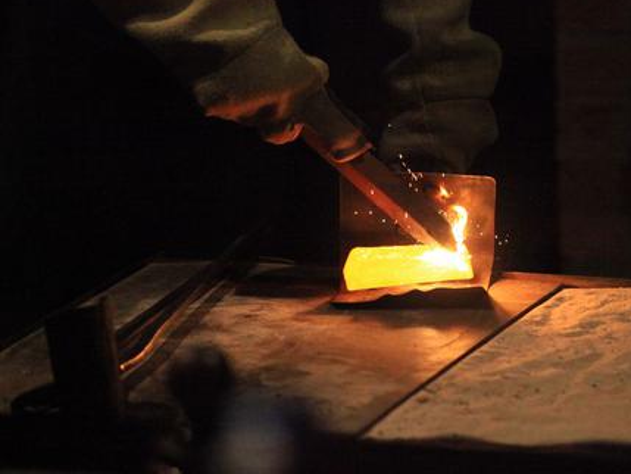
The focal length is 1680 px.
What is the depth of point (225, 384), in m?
1.85
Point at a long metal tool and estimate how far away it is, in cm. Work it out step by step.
Position in the image: (374, 175)
Edge pixels: (308, 112), (452, 248)
Apparent span = √((452 - 308)² + (248 - 112)²) = 198 px
Physical span ≈ 25.3 cm
Depth = focal length × physical span / apparent span = 1680 × 25.3 / 198 = 214.7 cm
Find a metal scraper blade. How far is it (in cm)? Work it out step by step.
Position in the image: (390, 234)
Edge pixels: (340, 240), (493, 221)
Apparent span = √((493 - 340)² + (240 - 221)²) = 154 px
Physical span ≈ 20.3 cm
Depth = focal length × physical span / apparent span = 1680 × 20.3 / 154 = 221.5 cm
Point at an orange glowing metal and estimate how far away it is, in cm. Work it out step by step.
Position in the image: (412, 259)
Edge pixels: (344, 278), (465, 245)
Apparent span = √((465 - 344)² + (278 - 245)²) = 125 px
Physical span ≈ 16.3 cm
Depth = focal length × physical span / apparent span = 1680 × 16.3 / 125 = 219.1 cm
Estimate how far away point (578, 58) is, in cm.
258.8
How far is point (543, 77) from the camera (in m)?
2.59
